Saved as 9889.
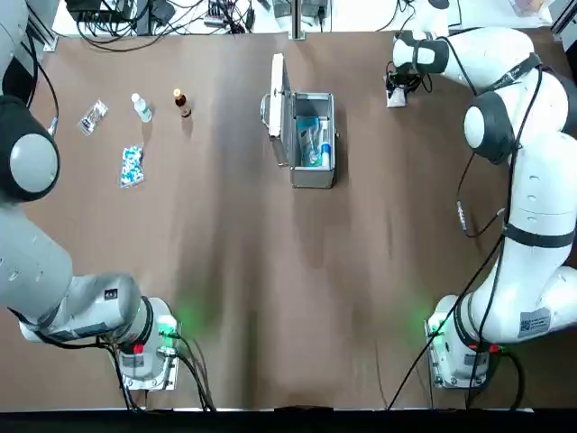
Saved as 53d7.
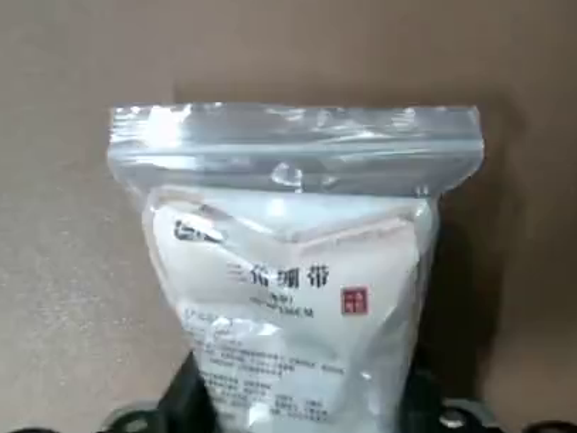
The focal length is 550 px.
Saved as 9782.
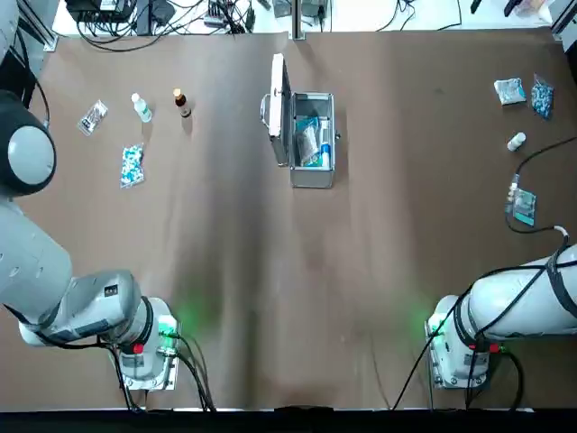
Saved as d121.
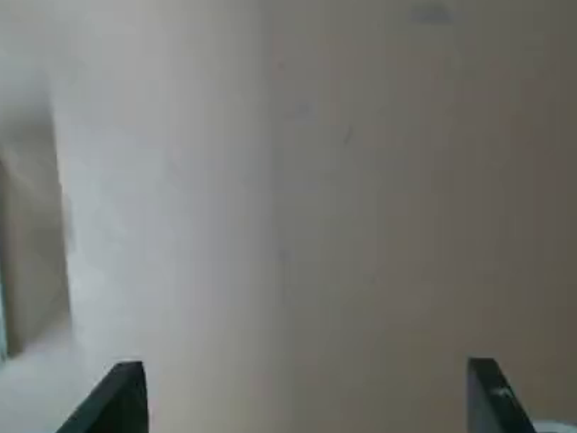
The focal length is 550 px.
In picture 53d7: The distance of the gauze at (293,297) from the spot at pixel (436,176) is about 4.3 centimetres.
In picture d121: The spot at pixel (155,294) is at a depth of 63.1 centimetres.
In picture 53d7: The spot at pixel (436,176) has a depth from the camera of 12.6 centimetres.
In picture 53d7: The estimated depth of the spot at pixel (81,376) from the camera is 17.6 centimetres.
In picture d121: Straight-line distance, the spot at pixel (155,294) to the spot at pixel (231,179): 15.7 centimetres.
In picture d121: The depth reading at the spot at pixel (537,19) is 51.6 centimetres.
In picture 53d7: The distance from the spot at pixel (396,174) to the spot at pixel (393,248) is 2.0 centimetres.
